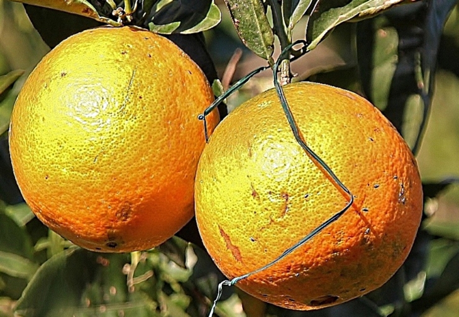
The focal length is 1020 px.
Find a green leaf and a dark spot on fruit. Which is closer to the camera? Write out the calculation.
Green leaf: pixel (207, 21), depth ≈ 38.2 cm
Dark spot on fruit: pixel (231, 245), depth ≈ 33.2 cm
Comparison: 33.2 < 38.2
Answer: dark spot on fruit
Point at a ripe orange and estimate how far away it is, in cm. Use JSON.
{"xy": [304, 196], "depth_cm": 32.1}
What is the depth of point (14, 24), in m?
0.545
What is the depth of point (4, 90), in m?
0.446
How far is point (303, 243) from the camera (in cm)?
31.9
